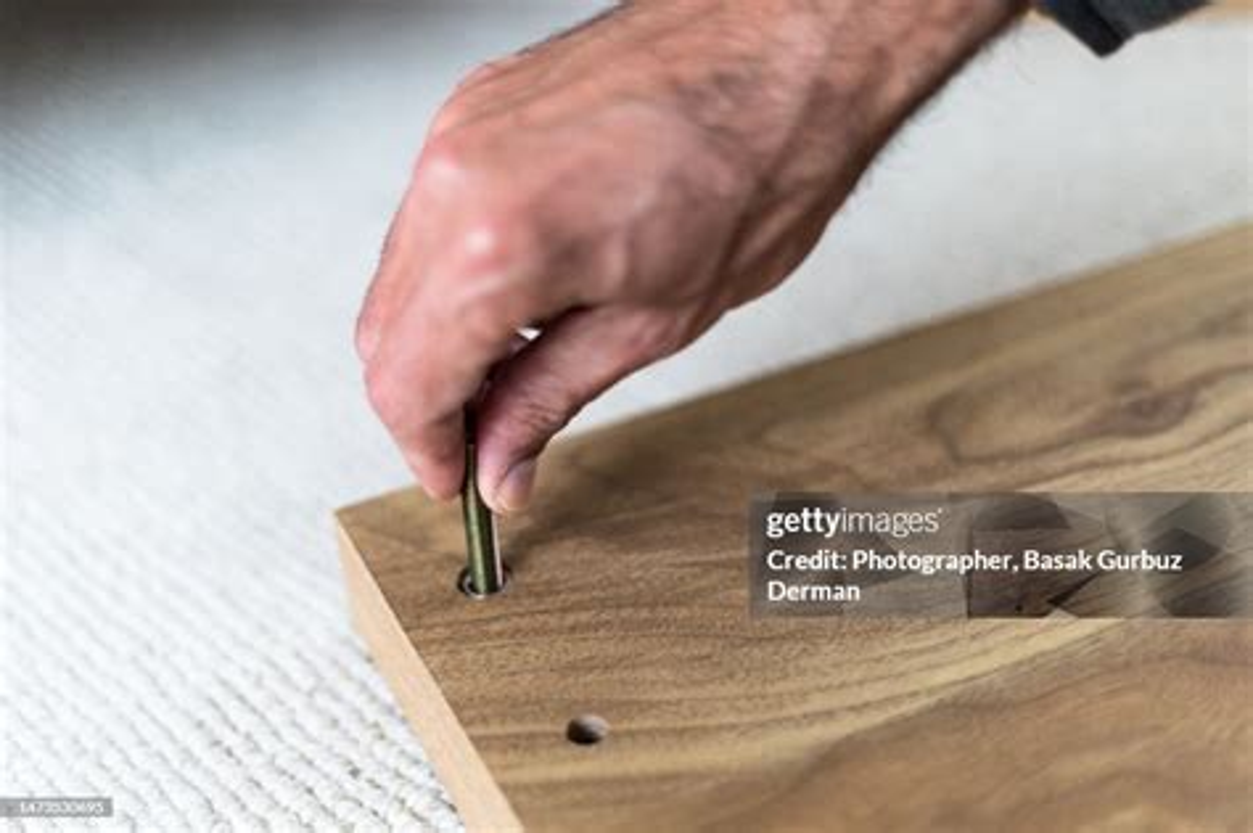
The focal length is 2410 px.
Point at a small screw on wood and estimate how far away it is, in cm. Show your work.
Location: (479, 530)
Edge pixels: (466, 411), (485, 596)
Size in pixels = sqrt((485 - 466)^2 + (596 - 411)^2) = 186 px
Real size ≈ 3.7 cm
Depth = focal length * real size / size in pixels = 2410 * 3.7 / 186 = 47.9 cm
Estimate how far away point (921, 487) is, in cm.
50.9
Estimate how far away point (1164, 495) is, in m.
0.503
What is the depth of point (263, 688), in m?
0.519
